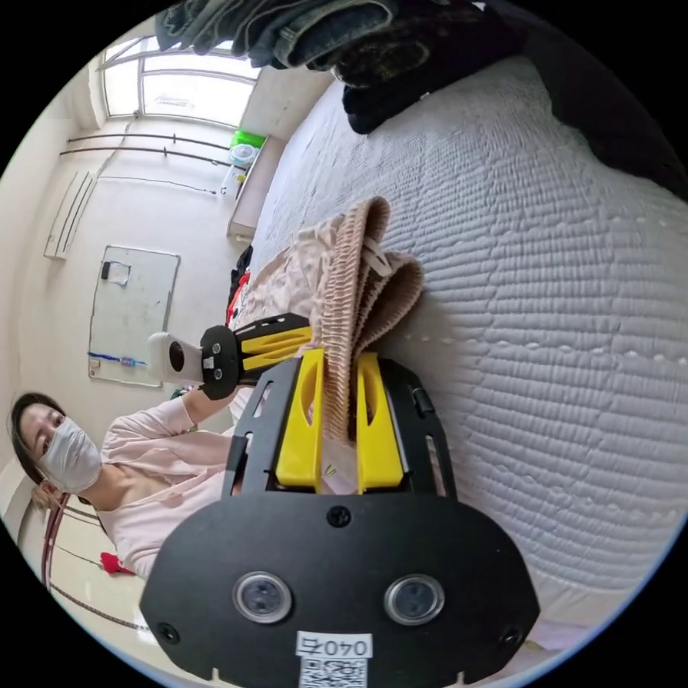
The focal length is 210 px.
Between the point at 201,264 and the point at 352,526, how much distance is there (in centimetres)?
240.7

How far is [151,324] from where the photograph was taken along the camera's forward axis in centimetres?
156.9

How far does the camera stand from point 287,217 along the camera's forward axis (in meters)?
0.660

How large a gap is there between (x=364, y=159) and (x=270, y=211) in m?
1.115

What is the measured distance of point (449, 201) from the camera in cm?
14.5

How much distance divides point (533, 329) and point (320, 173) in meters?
0.598

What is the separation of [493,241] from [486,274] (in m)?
0.024

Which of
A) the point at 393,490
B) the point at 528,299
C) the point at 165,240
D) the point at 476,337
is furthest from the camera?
the point at 165,240

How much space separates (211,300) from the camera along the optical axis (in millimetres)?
1890

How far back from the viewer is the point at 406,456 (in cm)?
6.4

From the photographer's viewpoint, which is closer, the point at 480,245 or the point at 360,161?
the point at 480,245

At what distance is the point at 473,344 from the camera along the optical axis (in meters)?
0.121

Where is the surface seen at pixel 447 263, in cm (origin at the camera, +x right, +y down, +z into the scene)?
(7.7, -6.0, 14.4)

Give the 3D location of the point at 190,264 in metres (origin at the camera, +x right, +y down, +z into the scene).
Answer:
(-1.518, -0.788, 1.729)

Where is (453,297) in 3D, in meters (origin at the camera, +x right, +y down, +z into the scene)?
(0.076, -0.032, 0.137)

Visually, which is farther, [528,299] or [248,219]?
[248,219]

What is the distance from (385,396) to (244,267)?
1.613 m

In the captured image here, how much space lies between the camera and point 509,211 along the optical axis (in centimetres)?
10.3

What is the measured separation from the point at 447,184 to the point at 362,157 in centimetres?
22.9

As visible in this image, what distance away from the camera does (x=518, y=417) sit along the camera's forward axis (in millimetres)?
89

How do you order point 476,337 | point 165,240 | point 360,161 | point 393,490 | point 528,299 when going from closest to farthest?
1. point 393,490
2. point 528,299
3. point 476,337
4. point 360,161
5. point 165,240

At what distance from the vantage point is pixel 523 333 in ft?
0.311

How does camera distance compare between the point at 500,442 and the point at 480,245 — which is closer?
the point at 500,442
